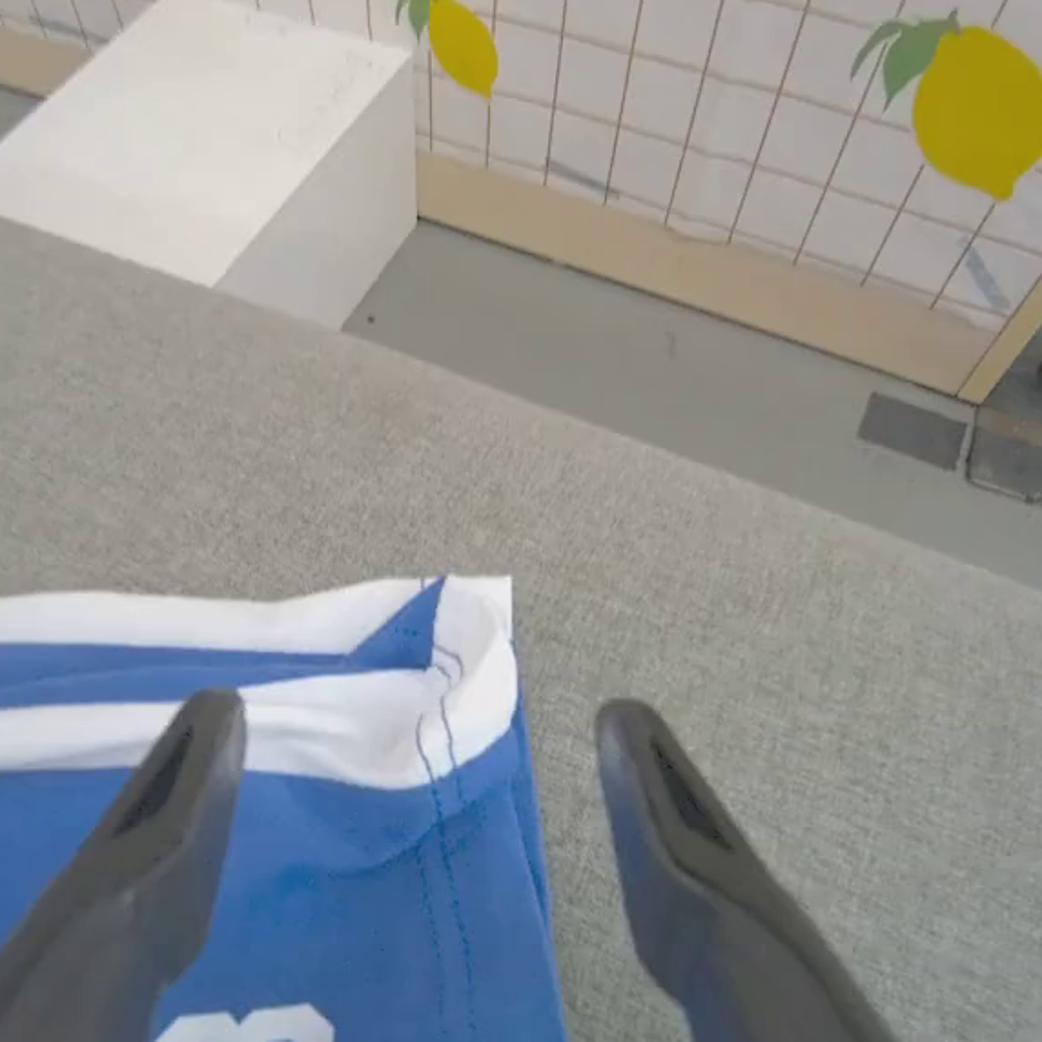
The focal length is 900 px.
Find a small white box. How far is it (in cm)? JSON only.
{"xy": [212, 161], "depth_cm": 60.4}
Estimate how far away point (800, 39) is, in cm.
52.1
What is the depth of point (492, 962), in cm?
14.1
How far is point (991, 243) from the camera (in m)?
0.560
